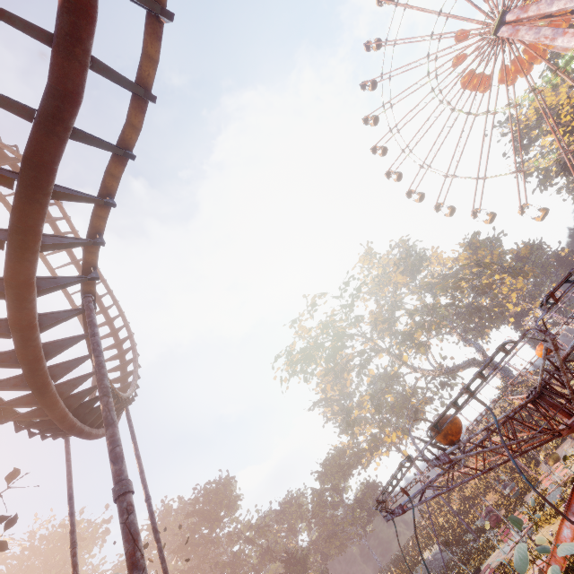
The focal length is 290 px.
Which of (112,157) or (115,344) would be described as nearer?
(112,157)

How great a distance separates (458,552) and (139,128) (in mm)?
33392

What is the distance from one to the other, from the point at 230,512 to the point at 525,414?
4852 cm

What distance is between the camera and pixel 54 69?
10.8 ft

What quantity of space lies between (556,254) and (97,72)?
3182 inches

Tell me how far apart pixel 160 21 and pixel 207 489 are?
214ft

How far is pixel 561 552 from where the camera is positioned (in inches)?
206

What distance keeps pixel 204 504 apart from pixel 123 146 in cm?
6763

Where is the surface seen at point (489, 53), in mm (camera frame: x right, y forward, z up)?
(24378, 34594, 28161)

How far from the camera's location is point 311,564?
53.8 metres

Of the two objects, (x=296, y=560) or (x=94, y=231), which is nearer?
(x=94, y=231)

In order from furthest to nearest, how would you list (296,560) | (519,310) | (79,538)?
1. (519,310)
2. (79,538)
3. (296,560)

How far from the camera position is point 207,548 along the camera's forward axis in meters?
50.5

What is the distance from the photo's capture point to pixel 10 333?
4848mm

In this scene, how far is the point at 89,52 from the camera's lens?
3402 millimetres

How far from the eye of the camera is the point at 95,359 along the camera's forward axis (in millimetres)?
4590

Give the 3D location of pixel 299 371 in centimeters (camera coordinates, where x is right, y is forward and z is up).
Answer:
(158, 3756, -1109)

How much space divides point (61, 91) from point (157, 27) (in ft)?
6.56

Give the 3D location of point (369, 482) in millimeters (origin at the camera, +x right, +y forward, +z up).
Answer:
(15458, 54062, -36915)

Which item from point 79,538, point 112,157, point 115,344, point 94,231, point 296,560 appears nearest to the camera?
point 112,157

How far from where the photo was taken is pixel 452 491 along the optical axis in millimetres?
33500

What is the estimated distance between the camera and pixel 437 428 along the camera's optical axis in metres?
4.61

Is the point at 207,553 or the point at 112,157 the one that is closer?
the point at 112,157
